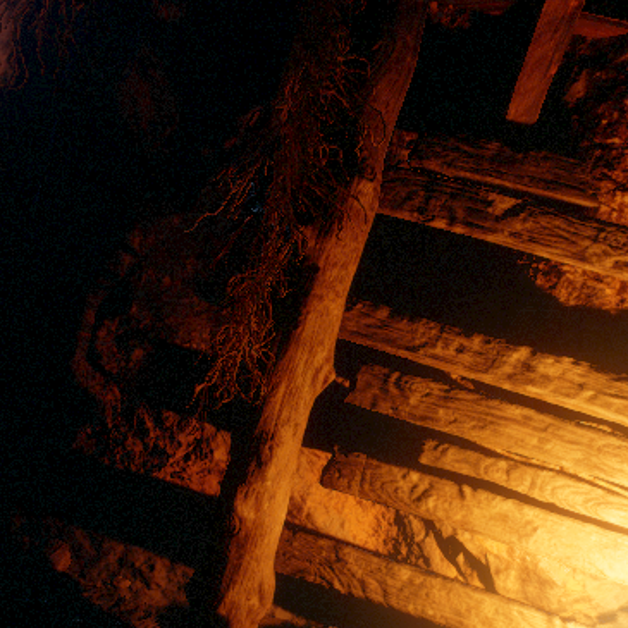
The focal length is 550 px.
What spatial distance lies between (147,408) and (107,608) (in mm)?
1257

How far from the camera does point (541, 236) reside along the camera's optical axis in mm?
2755

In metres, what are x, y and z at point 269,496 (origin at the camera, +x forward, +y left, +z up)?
(2.69, 0.21, -0.91)

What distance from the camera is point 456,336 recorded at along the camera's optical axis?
283cm

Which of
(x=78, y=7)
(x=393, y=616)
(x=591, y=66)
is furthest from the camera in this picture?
(x=393, y=616)

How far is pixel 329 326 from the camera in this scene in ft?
8.87

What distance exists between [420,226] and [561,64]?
107cm

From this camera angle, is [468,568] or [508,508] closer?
[508,508]

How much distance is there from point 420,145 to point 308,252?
86cm

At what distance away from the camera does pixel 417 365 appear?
10.7 ft

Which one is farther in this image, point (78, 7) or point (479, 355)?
point (479, 355)

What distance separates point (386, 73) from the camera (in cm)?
263

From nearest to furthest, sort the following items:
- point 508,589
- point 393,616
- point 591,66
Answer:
point 591,66 < point 508,589 < point 393,616

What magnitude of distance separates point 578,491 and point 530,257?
126cm

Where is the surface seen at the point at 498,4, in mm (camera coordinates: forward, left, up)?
(2610, -876, 1440)

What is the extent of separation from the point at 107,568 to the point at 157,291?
6.06 ft

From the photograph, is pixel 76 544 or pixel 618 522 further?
pixel 76 544

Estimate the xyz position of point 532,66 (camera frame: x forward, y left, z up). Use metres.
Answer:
(2.59, -1.04, 1.15)

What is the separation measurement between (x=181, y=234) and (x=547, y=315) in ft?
7.27

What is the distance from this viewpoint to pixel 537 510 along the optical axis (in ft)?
9.04

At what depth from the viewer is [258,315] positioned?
2.43 metres

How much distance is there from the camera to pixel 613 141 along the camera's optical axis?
2636mm

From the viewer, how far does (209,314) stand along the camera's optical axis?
3454 mm
